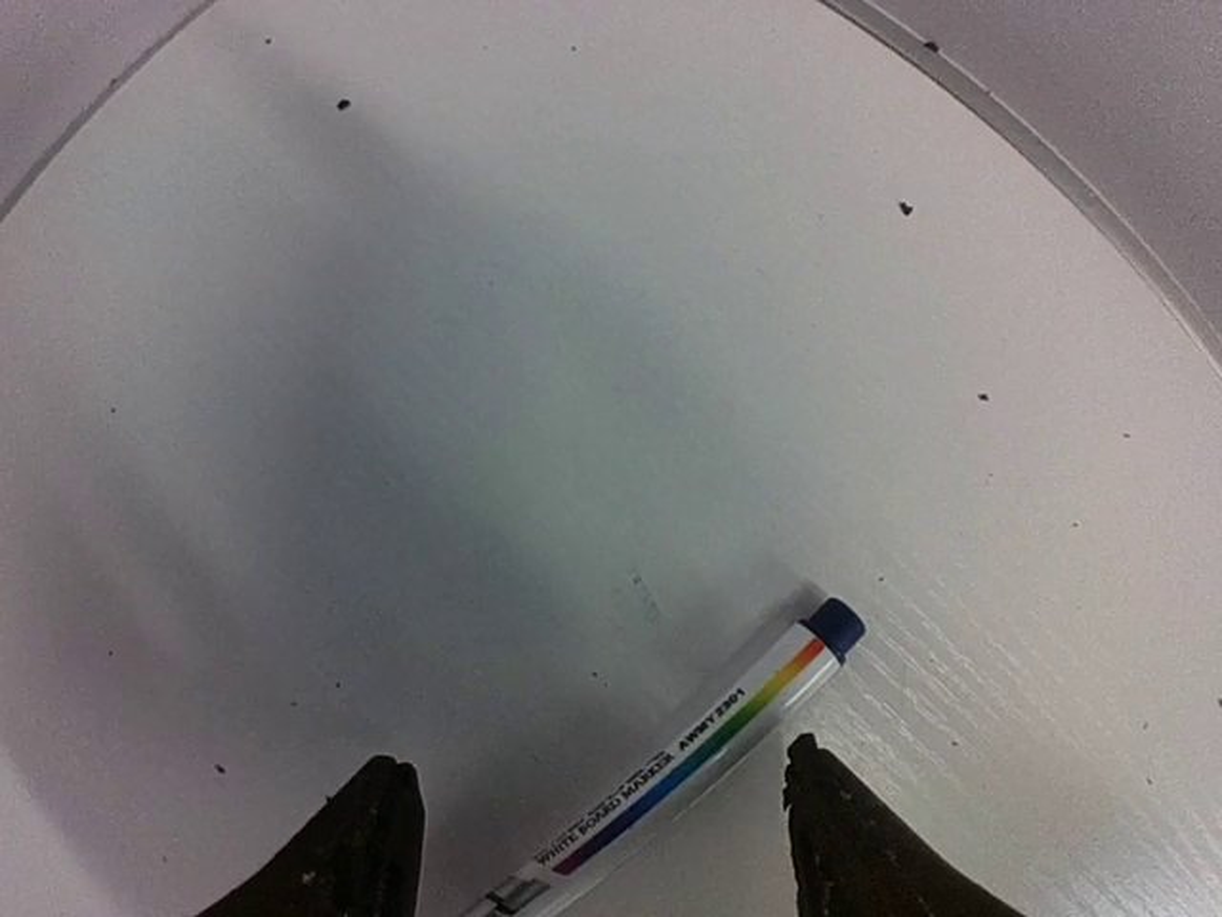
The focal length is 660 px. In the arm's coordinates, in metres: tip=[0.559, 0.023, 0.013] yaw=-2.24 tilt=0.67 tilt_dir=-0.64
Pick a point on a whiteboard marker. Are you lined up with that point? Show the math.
Whiteboard marker: pixel (676, 763)
Where the gripper would land if lowered vertically: (611, 772)
Offset right in the image ≈ 0.011 m
Offset up in the image ≈ 0.002 m
Image right, in the arm's axes = (cos(yaw), sin(yaw)) = (cos(-2.24), sin(-2.24)) = (-0.620, -0.784)
Image up, in the arm's axes = (-sin(yaw), cos(yaw)) = (0.784, -0.620)
Move = offset right · image right + offset up · image up = 0.011 · (-0.620, -0.784) + 0.002 · (0.784, -0.620) = (-0.005, -0.010) m
Target = tip + move = (0.559, 0.023) + (-0.005, -0.010) = (0.554, 0.013) m
Length of the move = √((-0.005)² + (-0.010)²) = 0.011 m
Lined up (within 0.02 m)? 0.011 < 0.02, so yes
